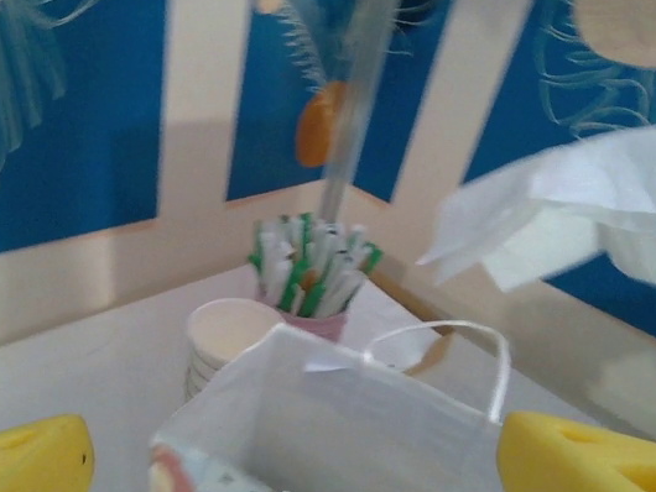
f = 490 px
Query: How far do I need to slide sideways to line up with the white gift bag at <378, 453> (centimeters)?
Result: 5.7 centimeters to the right
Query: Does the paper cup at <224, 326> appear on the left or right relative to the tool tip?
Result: left
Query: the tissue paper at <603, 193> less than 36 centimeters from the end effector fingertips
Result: yep
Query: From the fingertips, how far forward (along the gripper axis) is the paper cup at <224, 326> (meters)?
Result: 0.291 meters
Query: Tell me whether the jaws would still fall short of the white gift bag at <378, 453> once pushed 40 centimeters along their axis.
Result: nope
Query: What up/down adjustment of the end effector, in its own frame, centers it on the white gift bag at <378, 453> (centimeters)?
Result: 18.0 centimeters down
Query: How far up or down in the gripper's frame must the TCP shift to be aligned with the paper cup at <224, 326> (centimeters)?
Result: 16.9 centimeters down
